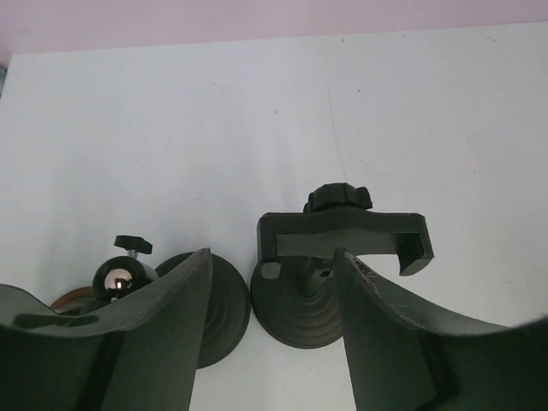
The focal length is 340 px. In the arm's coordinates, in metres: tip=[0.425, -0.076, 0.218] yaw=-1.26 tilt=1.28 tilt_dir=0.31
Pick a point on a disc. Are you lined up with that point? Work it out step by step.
Disc: pixel (229, 306)
Spot straight below the gripper: (272, 247)
Error right in the picture ≈ -0.046 m
Error up in the picture ≈ -0.003 m
Picture right, in the arm's axes = (cos(yaw), sin(yaw)) = (cos(-1.26), sin(-1.26)) = (0.306, -0.952)
Picture up, in the arm's axes = (-sin(yaw), cos(yaw)) = (0.952, 0.306)
Move = error right · picture right + error up · picture up = -0.046 · (0.306, -0.952) + (-0.003) · (0.952, 0.306) = (-0.017, 0.043) m
Target = tip + move = (0.425, -0.076) + (-0.017, 0.043) = (0.408, -0.033) m
Distance to move = √((-0.017)² + 0.043²) = 0.046 m
Lined up (within 0.02 m)? 0.046 ≥ 0.02, so no
